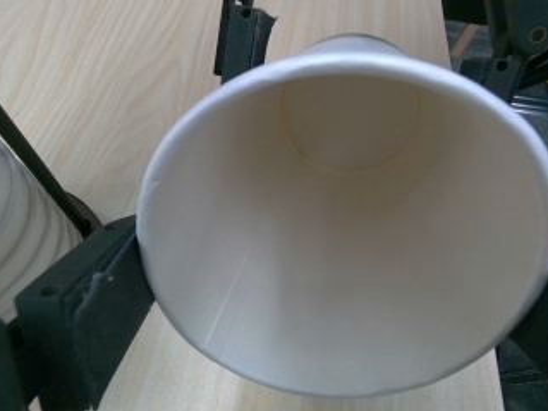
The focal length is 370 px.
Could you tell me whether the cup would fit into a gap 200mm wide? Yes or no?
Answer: Yes
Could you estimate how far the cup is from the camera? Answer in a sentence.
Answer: The range from the camera to the cup is 126mm.
